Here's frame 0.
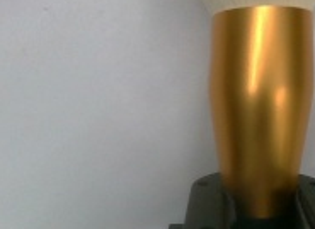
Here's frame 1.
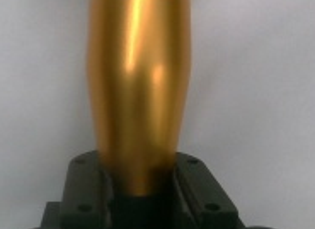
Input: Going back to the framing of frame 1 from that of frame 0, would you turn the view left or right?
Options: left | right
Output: right
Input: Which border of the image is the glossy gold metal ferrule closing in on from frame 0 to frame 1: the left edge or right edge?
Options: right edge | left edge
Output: left edge
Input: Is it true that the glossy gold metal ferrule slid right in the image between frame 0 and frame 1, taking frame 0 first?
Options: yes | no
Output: no
